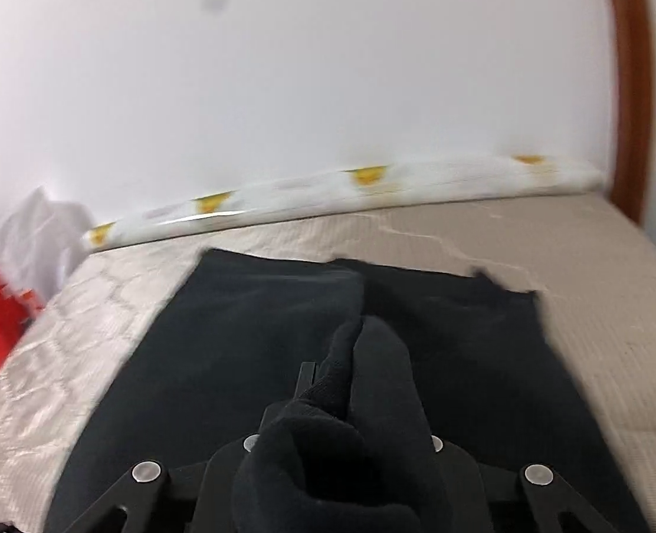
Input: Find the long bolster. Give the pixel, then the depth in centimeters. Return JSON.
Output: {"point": [336, 198], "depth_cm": 51.6}
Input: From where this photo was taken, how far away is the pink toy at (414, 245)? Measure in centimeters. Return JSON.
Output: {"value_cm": null}
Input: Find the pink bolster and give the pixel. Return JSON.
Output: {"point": null}
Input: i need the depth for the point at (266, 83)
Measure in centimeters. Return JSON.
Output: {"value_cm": 50.1}
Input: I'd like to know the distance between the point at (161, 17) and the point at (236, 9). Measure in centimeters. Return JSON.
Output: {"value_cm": 13.0}
